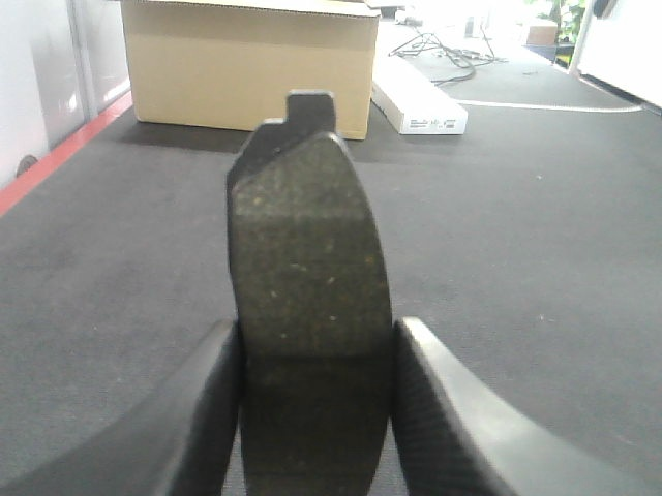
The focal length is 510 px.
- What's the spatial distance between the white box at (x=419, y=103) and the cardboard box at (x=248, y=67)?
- About 0.376 meters, straight-line.
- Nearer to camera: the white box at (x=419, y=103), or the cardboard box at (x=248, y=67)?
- It looks like the cardboard box is nearer.
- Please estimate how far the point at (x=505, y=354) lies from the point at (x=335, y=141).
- Roughly 0.439 meters in a straight line.
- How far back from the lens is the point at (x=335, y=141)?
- It's about 0.108 meters away.
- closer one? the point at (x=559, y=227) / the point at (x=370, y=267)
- The point at (x=370, y=267) is the nearer one.
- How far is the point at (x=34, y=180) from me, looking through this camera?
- Roughly 0.756 meters.
